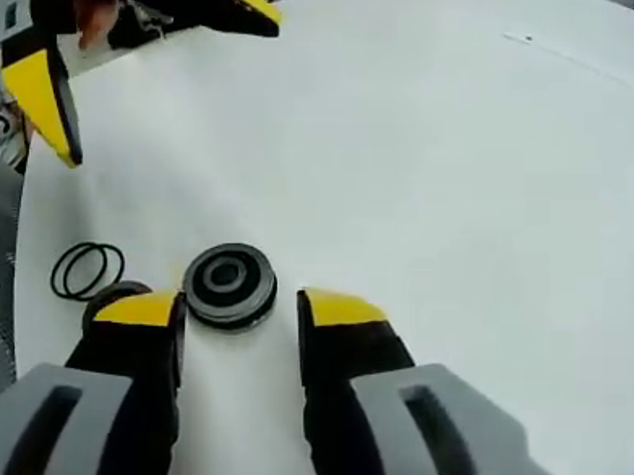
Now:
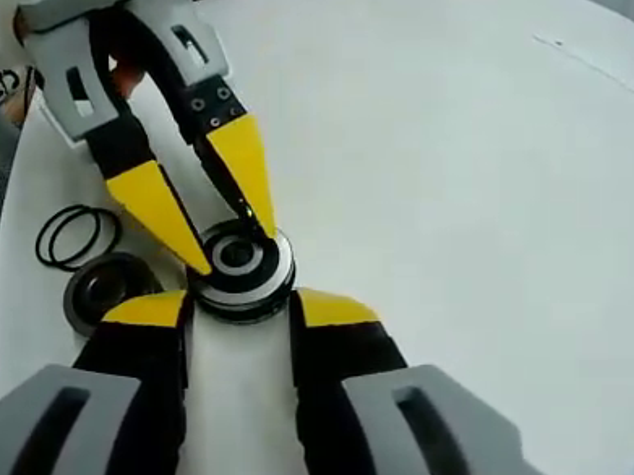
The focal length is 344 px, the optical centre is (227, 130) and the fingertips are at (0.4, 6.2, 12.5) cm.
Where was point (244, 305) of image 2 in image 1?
[233, 316]
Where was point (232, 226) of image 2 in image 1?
[221, 249]
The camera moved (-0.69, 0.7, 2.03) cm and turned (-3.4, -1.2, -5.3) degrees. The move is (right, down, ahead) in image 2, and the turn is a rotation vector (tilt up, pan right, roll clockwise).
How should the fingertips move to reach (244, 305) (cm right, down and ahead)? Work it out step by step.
Same point in image 1: (233, 316)
Lens distortion: too large to triangulate
Depth by eye ≈ 10.9 cm
Right of the camera ≈ 0.6 cm
Down from the camera ≈ 6.1 cm
Offset = (right, down, depth) − fingertips = (0.6, 6.1, 10.9) − (0.4, 6.2, 12.5) = (0.2, -0.1, -1.6) cm
Would closing now pinch that exact spot? yes
